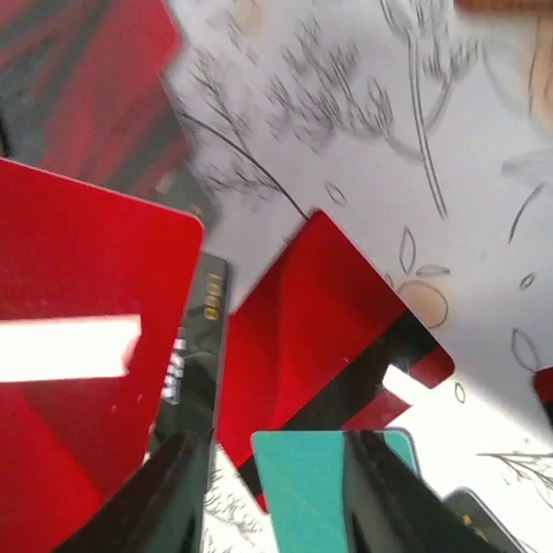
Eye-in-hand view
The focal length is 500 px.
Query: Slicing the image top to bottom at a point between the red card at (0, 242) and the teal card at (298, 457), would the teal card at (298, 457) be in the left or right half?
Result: Right
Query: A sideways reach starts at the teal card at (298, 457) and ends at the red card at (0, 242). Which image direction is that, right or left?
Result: Left
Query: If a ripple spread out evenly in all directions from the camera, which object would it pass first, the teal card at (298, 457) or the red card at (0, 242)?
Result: The red card
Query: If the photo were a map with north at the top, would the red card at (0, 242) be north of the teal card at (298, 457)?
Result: Yes
